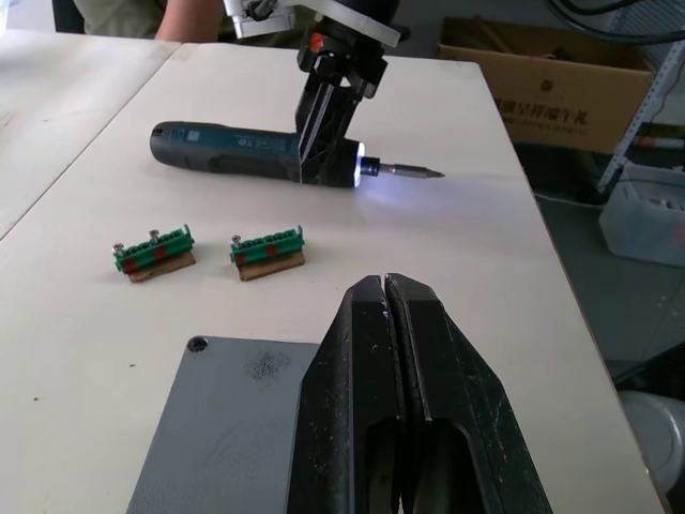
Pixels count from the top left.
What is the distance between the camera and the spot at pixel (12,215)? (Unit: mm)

306mm

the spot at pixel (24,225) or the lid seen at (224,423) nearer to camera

the lid seen at (224,423)

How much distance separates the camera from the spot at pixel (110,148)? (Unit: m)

0.372m

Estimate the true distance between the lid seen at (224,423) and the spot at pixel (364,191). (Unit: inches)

8.9in

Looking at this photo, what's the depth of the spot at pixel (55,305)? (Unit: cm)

25.3cm

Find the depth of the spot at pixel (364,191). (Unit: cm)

33.9cm

